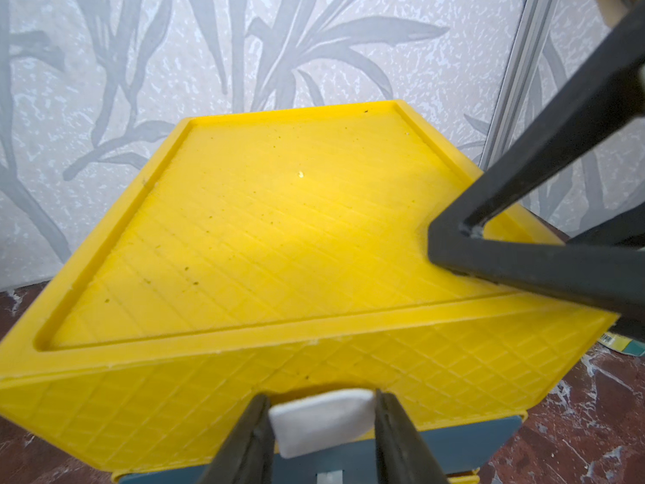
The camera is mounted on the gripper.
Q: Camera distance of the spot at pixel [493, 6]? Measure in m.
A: It's roughly 0.473 metres from the lens.
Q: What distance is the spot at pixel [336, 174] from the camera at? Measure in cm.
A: Roughly 15.9 centimetres.
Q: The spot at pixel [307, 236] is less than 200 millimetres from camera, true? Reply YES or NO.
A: YES
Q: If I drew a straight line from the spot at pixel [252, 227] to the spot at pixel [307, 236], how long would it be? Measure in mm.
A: The distance is about 26 millimetres.
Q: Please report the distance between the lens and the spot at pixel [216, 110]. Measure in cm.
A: Maybe 42.8 centimetres.
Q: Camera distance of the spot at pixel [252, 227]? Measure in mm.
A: I'd say 127 millimetres.
